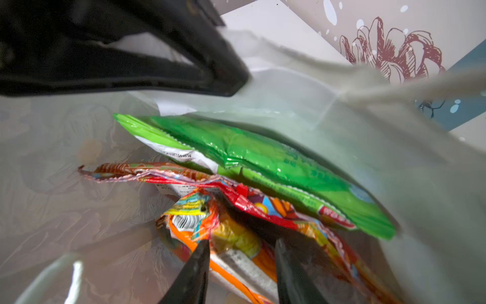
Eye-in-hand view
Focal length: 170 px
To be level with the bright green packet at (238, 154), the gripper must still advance 3 cm.
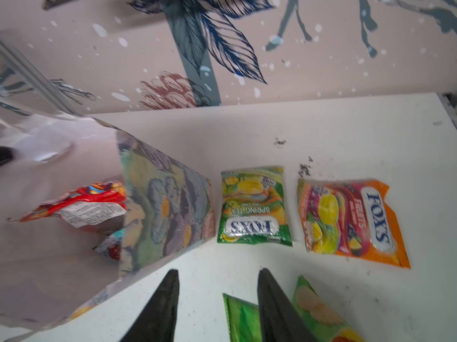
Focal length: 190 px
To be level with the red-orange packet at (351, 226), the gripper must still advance 18 cm.
